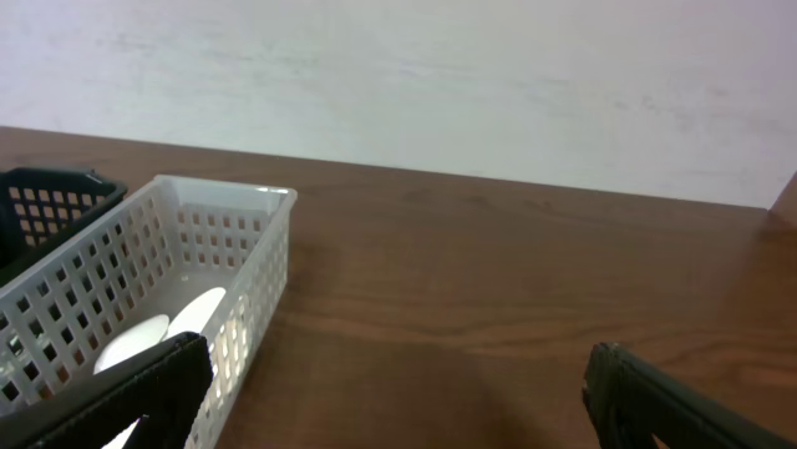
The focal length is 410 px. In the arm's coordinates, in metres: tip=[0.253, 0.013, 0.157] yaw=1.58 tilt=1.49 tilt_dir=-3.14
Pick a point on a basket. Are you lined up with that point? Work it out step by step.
Basket: at (54, 200)
Spot straight below the gripper: below the picture
Gap right in the picture ~ -0.283 m
Gap up in the picture ~ 0.234 m
Picture right, in the arm's axes = (cos(yaw), sin(yaw)) = (cos(1.58), sin(1.58)) = (-0.009, 1.000)
Picture up, in the arm's axes = (-sin(yaw), cos(yaw)) = (-1.000, -0.009)
Move = gap right * picture right + gap up * picture up = -0.283 * (-0.009, 1.000) + 0.234 * (-1.000, -0.009) = (-0.231, -0.285) m
Goal = tip + move = (0.253, 0.013) + (-0.231, -0.285) = (0.022, -0.272) m
Length of the move = sqrt((-0.231)**2 + (-0.285)**2) = 0.367 m
Lined up (within 0.02 m)? 0.367 >= 0.02, so no
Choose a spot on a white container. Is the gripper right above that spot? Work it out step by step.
White container: at (192, 237)
Spot straight below the gripper: below the picture
Gap right in the picture ~ -0.176 m
Gap up in the picture ~ 0.238 m
Picture right, in the arm's axes = (cos(yaw), sin(yaw)) = (cos(1.58), sin(1.58)) = (-0.009, 1.000)
Picture up, in the arm's axes = (-sin(yaw), cos(yaw)) = (-1.000, -0.009)
Move = gap right * picture right + gap up * picture up = -0.176 * (-0.009, 1.000) + 0.238 * (-1.000, -0.009) = (-0.236, -0.178) m
Goal = tip + move = (0.253, 0.013) + (-0.236, -0.178) = (0.017, -0.165) m
Length of the move = sqrt((-0.236)**2 + (-0.178)**2) = 0.296 m
Lined up (within 0.02 m)? 0.296 >= 0.02, so no
